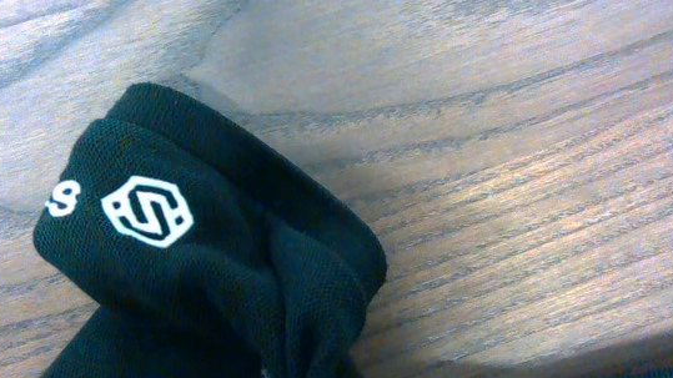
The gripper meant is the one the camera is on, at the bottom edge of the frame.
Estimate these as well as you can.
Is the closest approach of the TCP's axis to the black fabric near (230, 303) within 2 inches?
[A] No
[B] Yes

B

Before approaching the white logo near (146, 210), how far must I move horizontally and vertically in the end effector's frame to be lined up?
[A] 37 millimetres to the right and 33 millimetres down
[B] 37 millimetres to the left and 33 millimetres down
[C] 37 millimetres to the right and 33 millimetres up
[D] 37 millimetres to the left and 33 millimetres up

D

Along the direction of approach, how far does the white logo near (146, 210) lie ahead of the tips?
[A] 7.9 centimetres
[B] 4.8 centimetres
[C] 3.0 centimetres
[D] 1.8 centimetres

D

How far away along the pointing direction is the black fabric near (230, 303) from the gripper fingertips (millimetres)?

8 millimetres

